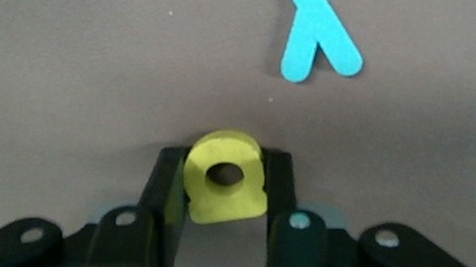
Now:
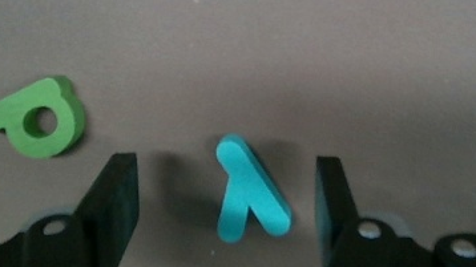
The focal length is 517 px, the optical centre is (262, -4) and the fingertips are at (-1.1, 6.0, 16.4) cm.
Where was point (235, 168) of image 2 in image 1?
out of view
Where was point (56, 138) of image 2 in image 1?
out of view
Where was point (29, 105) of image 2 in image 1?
out of view
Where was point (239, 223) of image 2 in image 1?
[306, 62]
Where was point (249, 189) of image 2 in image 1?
[318, 22]
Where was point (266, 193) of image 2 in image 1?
[336, 25]
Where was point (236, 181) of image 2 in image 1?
[304, 13]
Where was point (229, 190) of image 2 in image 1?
[296, 24]
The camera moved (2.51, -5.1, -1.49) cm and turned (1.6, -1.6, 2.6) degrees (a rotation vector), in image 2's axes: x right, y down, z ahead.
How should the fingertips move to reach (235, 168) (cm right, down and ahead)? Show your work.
Same point in image 1: out of view, so can't triangulate
Depth by eye ~ 16.5 cm
Right of the camera = (x - centre x) * depth / focal length = (235 - 262) * 16.5 / 517 = -0.9 cm
Down from the camera = (y - centre y) * depth / focal length = (168 - (-4)) * 16.5 / 517 = 5.5 cm
Offset = (right, down, depth) - fingertips = (-0.9, 5.5, 16.5) - (-1.1, 6.0, 16.4) = (0.2, -0.5, 0.1) cm
If I closed now, would that point be between the fingertips? yes
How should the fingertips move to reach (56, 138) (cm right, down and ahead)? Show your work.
Same point in image 1: out of view, so can't triangulate
Depth by eye ~ 16.8 cm
Right of the camera = (x - centre x) * depth / focal length = (56 - 262) * 16.8 / 517 = -6.7 cm
Down from the camera = (y - centre y) * depth / focal length = (138 - (-4)) * 16.8 / 517 = 4.6 cm
Offset = (right, down, depth) - fingertips = (-6.7, 4.6, 16.8) - (-1.1, 6.0, 16.4) = (-5.6, -1.4, 0.4) cm
If I closed now, would that point be between the fingertips? no
